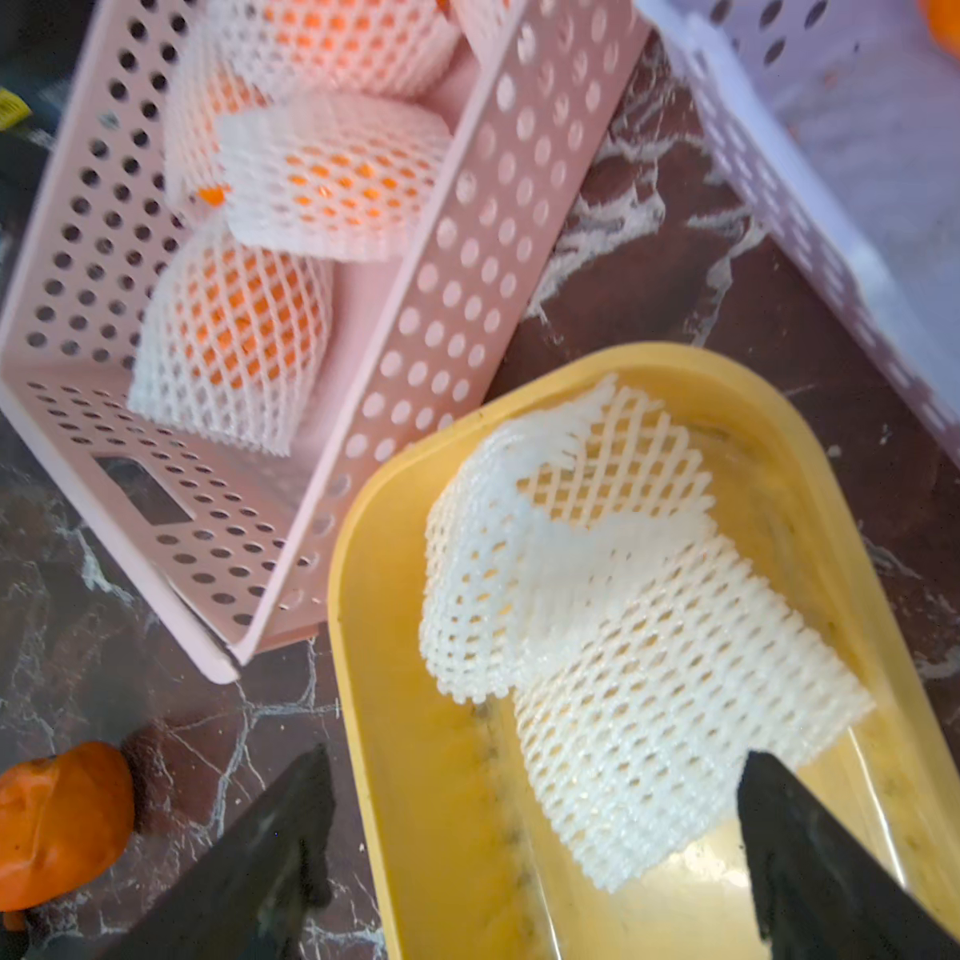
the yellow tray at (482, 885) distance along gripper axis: 5.4 centimeters
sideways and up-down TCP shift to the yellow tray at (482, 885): 1.9 centimeters left, 13.2 centimeters down
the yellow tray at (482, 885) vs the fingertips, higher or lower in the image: lower
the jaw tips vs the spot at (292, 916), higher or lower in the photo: higher
